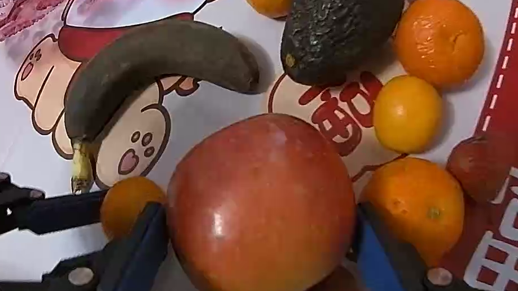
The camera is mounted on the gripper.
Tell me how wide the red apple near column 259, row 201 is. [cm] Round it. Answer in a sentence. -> Side to side, the width of the red apple near column 259, row 201 is about 6 cm.
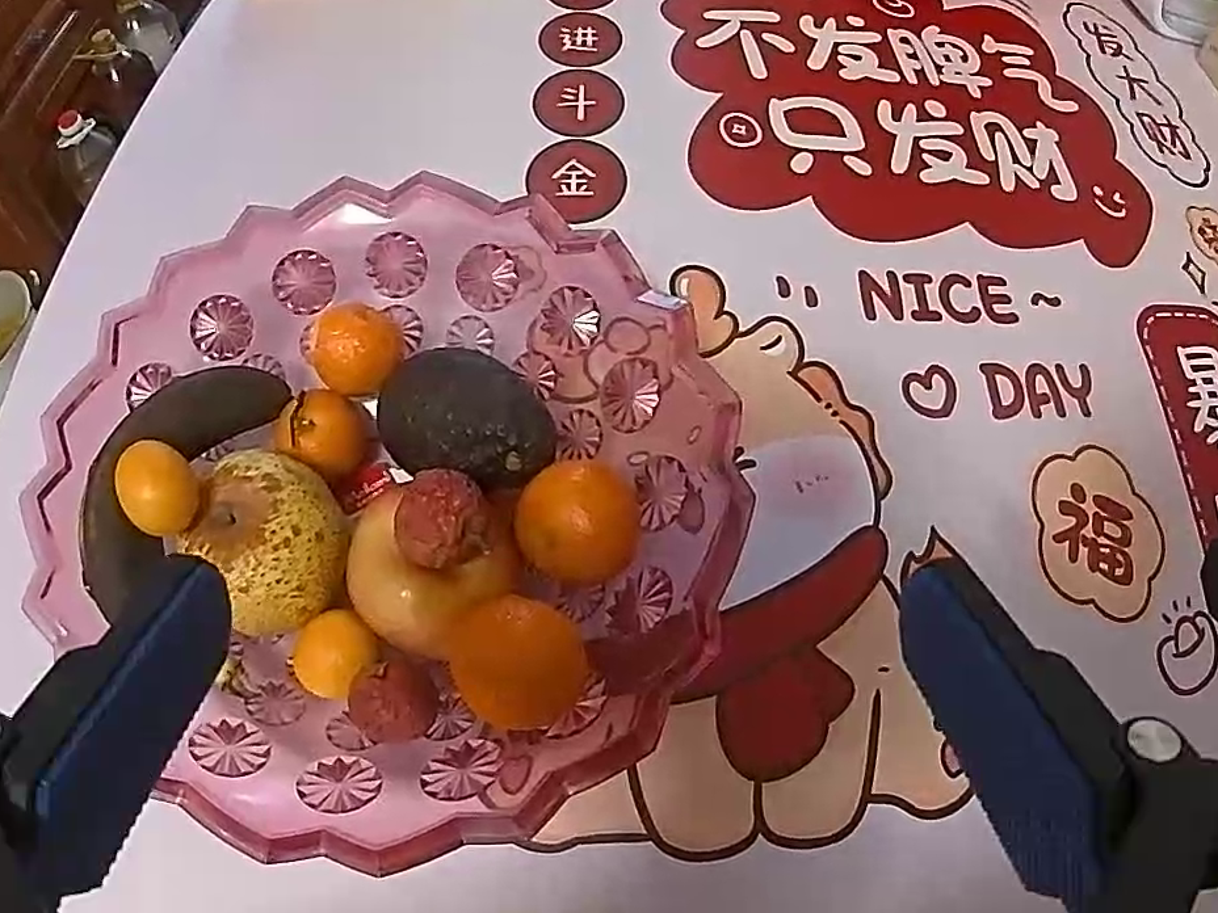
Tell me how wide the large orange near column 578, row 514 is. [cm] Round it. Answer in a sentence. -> Side to side, the width of the large orange near column 578, row 514 is about 4 cm.
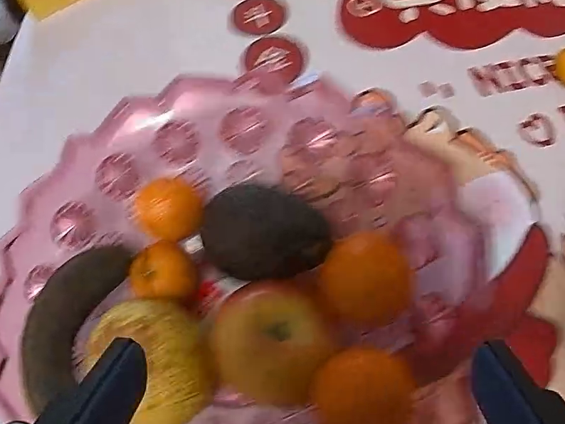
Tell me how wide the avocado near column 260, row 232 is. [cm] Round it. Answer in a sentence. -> Side to side, the width of the avocado near column 260, row 232 is about 5 cm.
